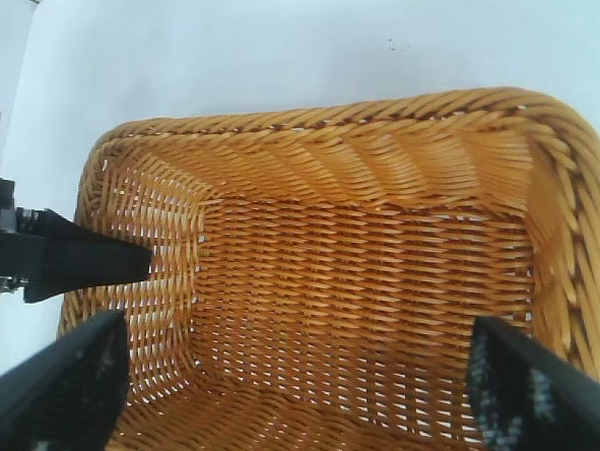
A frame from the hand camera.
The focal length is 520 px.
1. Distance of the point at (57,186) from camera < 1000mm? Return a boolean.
true
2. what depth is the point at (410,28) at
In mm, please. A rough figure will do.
328mm
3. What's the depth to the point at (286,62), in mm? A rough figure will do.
383mm
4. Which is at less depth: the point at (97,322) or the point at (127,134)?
the point at (97,322)
